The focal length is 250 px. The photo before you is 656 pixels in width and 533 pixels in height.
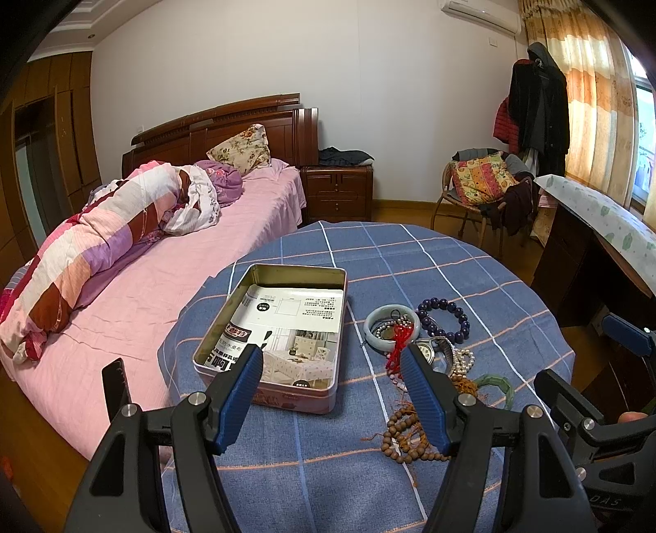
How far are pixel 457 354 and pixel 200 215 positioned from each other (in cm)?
106.0

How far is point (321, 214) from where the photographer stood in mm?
1900

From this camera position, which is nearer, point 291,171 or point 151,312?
point 151,312

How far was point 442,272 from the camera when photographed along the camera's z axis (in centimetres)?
42.3

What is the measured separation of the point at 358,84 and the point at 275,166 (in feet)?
3.324

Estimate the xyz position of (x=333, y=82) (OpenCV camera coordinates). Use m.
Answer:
(0.023, -1.641, 1.586)

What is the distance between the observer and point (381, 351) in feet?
0.986

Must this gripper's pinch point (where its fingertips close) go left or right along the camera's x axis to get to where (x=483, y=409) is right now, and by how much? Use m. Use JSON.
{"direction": "right", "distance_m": 0.051}

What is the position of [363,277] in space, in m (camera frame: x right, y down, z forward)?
(0.055, -0.010, 0.420)

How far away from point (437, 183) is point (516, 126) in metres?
0.986

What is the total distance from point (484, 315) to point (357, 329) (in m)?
0.200

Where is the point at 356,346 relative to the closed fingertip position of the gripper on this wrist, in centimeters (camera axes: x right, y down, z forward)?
(3.3, 4.4, 17.9)

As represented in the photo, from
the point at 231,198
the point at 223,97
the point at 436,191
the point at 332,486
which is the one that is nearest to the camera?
the point at 332,486

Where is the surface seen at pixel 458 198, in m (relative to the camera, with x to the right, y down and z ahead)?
(0.787, -0.525, 1.357)

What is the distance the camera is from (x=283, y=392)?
0.213m

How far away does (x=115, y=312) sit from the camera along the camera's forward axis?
546 millimetres

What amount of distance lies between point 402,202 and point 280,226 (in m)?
1.456

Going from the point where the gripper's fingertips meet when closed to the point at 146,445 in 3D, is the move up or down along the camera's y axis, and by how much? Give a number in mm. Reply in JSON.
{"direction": "down", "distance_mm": 18}

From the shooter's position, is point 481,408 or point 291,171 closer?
point 481,408

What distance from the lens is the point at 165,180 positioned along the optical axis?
86.2 cm

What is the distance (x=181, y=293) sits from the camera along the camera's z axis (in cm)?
62.1

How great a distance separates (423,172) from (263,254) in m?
2.093

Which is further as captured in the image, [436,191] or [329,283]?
[436,191]

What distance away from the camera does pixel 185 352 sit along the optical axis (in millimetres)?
287

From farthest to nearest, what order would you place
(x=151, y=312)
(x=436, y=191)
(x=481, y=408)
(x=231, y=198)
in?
(x=436, y=191) > (x=231, y=198) > (x=151, y=312) > (x=481, y=408)

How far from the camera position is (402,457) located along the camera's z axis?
0.600 feet

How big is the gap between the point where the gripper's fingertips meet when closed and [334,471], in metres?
0.133
